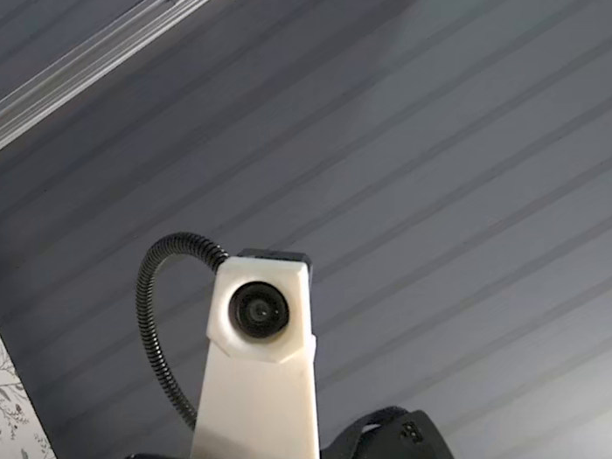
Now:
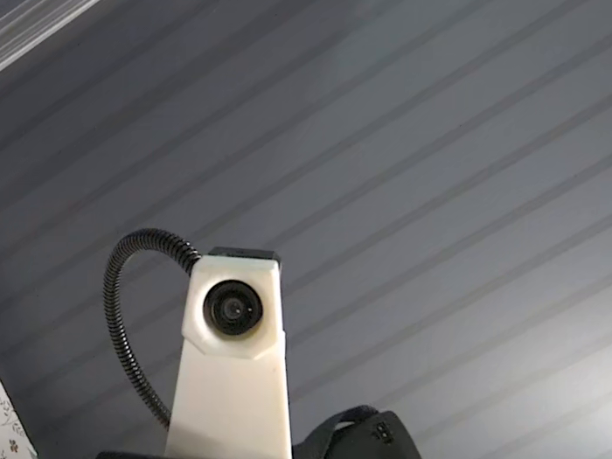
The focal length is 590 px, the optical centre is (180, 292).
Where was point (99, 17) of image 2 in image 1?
[136, 67]
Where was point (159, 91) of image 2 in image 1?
[193, 137]
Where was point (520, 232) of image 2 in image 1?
[557, 273]
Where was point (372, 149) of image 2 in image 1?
[404, 191]
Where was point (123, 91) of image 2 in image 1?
[159, 137]
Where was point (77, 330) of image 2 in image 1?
[112, 369]
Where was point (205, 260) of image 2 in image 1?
moved
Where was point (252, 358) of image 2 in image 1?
moved
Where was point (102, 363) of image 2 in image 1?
[137, 401]
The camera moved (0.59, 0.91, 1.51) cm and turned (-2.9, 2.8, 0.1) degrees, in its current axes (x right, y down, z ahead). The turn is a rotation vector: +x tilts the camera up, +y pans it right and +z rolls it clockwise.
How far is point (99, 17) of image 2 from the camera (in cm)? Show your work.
Match in image 1: (136, 67)
Lens distortion: small, but non-square pixels can throw off triangulation
Depth ≈ 77.5 cm
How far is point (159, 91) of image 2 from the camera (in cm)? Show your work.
Match in image 1: (193, 137)
Lens distortion: small, but non-square pixels can throw off triangulation
Depth ≈ 76.4 cm
